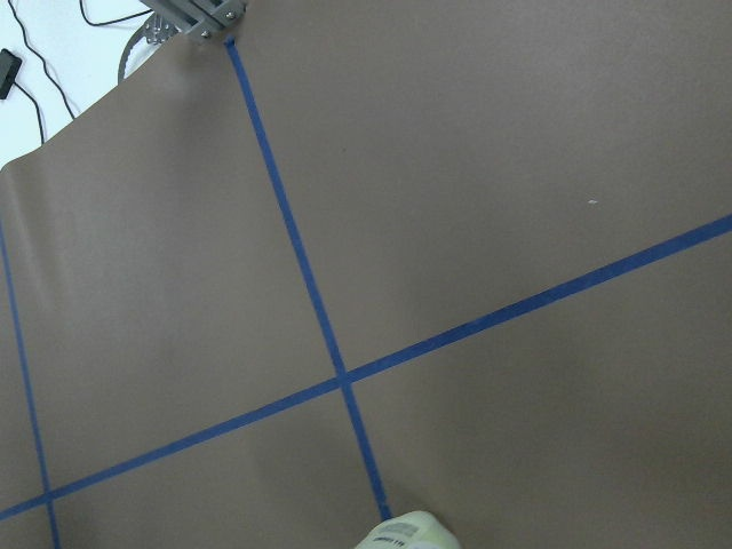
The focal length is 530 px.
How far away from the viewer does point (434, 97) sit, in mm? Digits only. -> 440
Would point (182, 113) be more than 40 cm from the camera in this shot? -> yes
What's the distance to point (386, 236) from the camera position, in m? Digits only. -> 0.447
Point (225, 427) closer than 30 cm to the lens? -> no
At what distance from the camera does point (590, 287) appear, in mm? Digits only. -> 378
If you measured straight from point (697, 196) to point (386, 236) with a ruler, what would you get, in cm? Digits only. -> 22.7
